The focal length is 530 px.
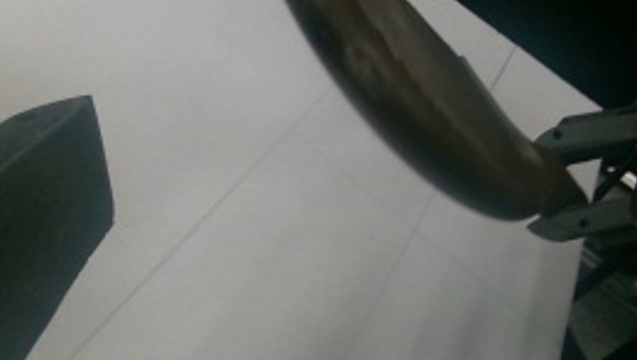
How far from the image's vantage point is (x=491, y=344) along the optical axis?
287mm

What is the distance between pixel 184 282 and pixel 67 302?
4.7 centimetres

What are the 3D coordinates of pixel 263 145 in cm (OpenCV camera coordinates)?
(-3.0, -1.9, 29.6)

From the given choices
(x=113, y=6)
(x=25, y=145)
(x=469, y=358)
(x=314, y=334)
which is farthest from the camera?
(x=113, y=6)

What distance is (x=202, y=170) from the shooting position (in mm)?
272

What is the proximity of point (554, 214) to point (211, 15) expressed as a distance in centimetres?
24.7

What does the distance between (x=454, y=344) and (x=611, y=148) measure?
14.4 centimetres

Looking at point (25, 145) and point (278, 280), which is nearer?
point (25, 145)

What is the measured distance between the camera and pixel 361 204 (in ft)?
0.989

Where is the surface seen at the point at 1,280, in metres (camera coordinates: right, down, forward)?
(-0.038, 0.012, 0.065)

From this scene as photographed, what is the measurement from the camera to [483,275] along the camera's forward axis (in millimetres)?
310

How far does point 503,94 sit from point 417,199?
0.499ft

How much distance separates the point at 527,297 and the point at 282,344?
0.159 metres

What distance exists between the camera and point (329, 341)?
25.0cm

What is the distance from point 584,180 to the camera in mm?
396

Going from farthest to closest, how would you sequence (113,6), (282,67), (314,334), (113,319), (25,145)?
1. (282,67)
2. (113,6)
3. (314,334)
4. (113,319)
5. (25,145)

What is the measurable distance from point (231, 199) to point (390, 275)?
93 millimetres

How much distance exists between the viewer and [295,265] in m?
0.264

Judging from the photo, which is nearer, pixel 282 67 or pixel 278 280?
pixel 278 280

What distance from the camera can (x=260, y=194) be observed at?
0.278 metres

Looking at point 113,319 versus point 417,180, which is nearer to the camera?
point 113,319

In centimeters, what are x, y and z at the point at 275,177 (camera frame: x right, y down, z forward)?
(-2.3, -0.1, 28.8)

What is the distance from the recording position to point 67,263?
0.078m
